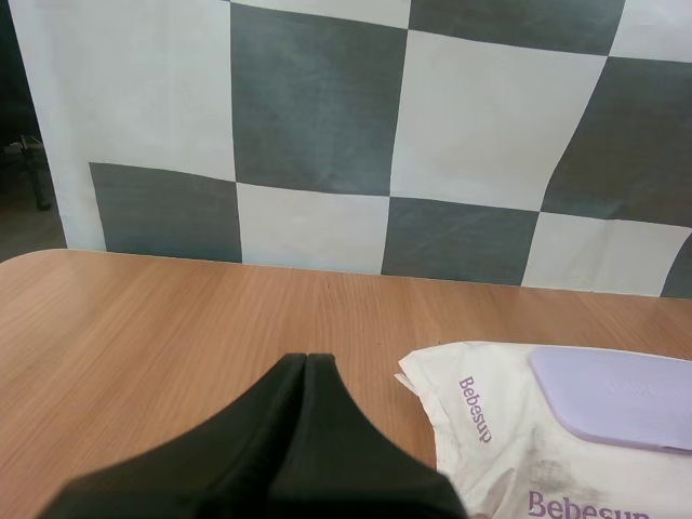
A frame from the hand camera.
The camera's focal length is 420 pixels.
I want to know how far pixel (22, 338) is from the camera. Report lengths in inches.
Approximately 13 inches.
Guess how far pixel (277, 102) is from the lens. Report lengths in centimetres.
About 38 centimetres.
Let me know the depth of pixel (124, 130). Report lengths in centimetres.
It's about 40 centimetres away.
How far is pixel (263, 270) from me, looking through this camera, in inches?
About 17 inches.
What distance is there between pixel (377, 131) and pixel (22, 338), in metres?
Roughly 0.34 metres in a straight line.
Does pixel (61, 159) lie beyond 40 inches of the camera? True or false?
False.
